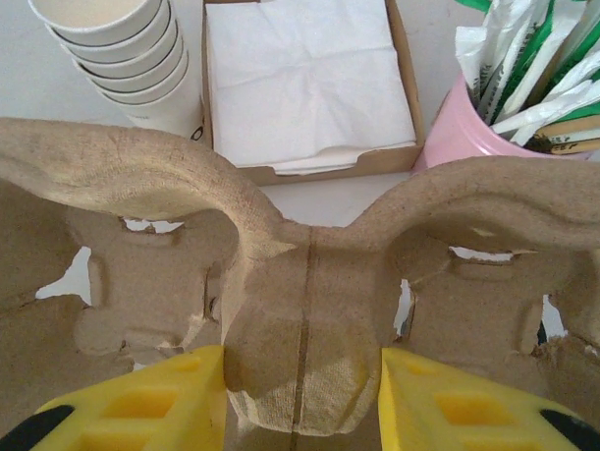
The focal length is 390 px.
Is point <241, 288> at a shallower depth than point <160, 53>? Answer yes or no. yes
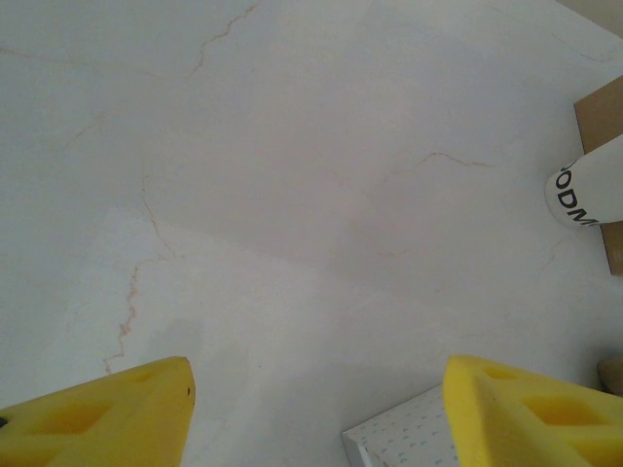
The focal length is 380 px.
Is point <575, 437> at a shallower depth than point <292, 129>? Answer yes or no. yes
